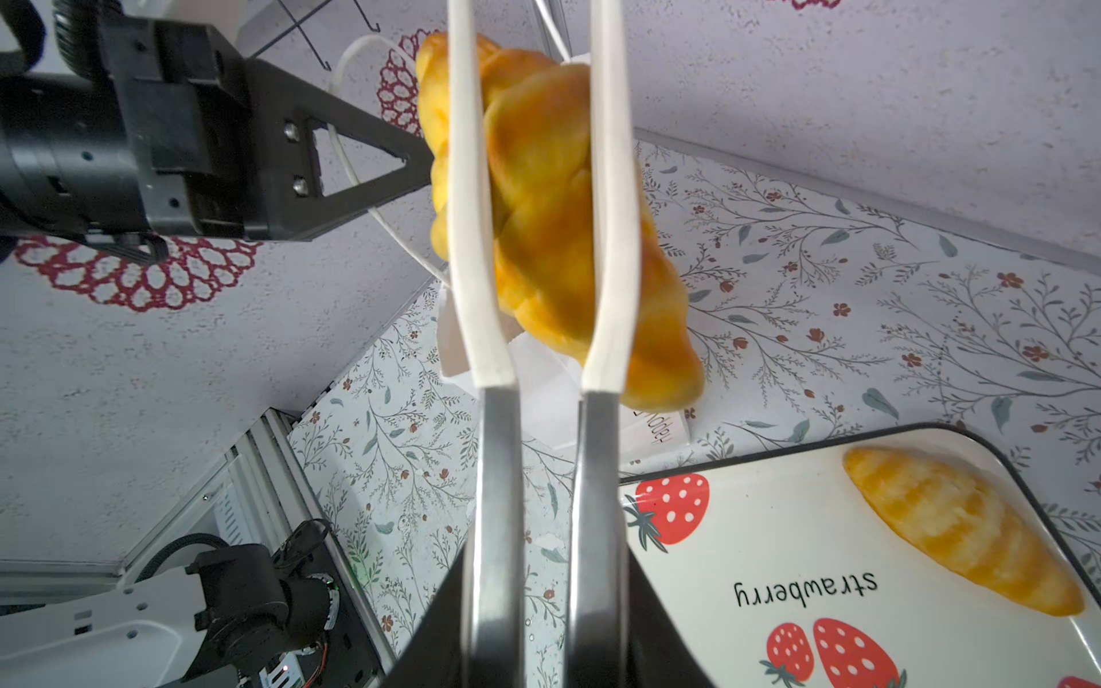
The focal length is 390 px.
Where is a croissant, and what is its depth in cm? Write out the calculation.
Pixel: (959, 530)
Endpoints: (941, 565), (995, 487)
Span in the image = √((995 − 941)² + (565 − 487)²) = 95 px
Real span ≈ 6.6 cm
Distance = focal length × real span ÷ span in the image = 390 × 6.6 ÷ 95 = 27.1 cm
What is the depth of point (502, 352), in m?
0.068
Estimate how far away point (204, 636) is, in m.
0.297
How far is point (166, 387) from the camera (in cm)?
51.2
